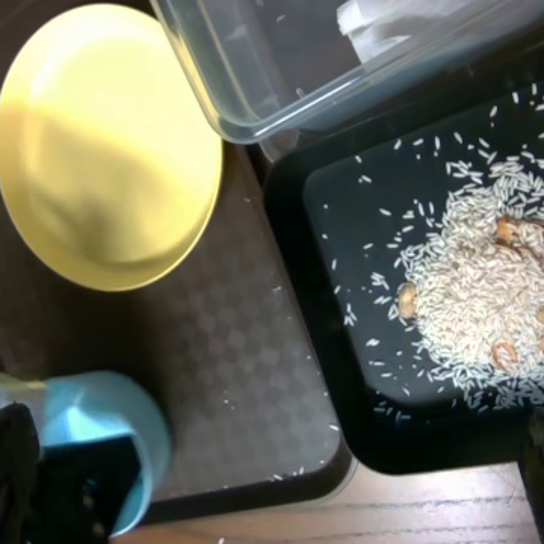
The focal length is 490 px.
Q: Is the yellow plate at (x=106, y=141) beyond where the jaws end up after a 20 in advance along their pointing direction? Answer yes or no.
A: No
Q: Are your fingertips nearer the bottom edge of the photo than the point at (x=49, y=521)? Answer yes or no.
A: No
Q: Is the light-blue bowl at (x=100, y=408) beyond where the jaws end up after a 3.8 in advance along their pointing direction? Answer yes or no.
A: Yes
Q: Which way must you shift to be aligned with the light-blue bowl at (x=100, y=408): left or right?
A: left
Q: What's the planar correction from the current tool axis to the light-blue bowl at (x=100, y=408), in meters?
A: left 0.117 / down 0.151
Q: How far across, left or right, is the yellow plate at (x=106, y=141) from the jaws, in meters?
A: left 0.117
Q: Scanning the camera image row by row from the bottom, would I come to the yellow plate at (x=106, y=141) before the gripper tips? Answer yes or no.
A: No
